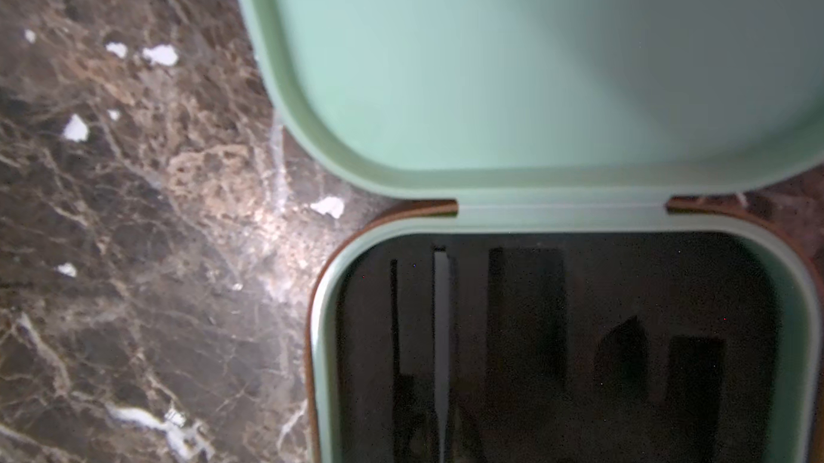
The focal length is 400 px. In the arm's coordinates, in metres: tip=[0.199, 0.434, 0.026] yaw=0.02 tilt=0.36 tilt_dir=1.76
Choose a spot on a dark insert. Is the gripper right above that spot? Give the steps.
Dark insert: pixel (549, 364)
Going straight down, the gripper lands at: (441, 400)
Gap right in the image ≈ 0.029 m
Gap up in the image ≈ 0.010 m
Image right, in the arm's axes = (cos(yaw), sin(yaw)) = (cos(0.02), sin(0.02)) = (1.000, 0.020)
Image up, in the arm's axes = (-sin(yaw), cos(yaw)) = (-0.020, 1.000)
Move = gap right * image right + gap up * image up = 0.029 * (1.000, 0.020) + 0.010 * (-0.020, 1.000) = (0.029, 0.011) m
Target = tip + move = (0.199, 0.434) + (0.029, 0.011) = (0.228, 0.445) m
Length of the move = sqrt(0.029^2 + 0.011^2) = 0.031 m
Lined up (within 0.02 m)? 0.031 >= 0.02, so no
